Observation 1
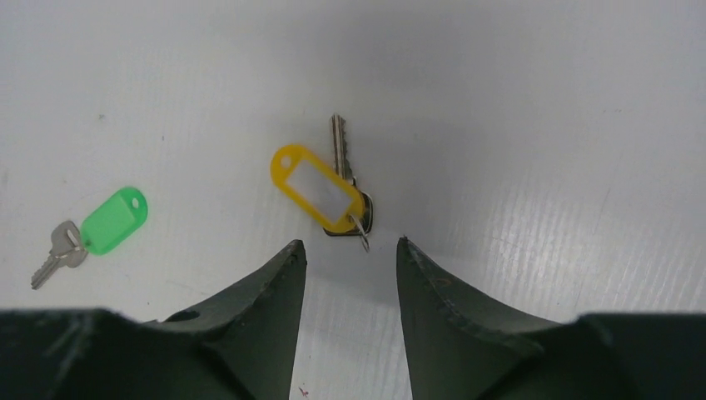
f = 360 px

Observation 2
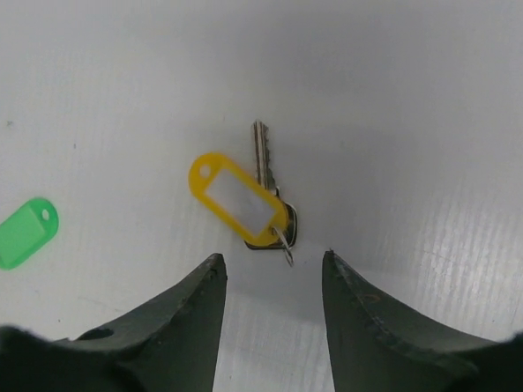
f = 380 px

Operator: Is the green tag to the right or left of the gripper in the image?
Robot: left
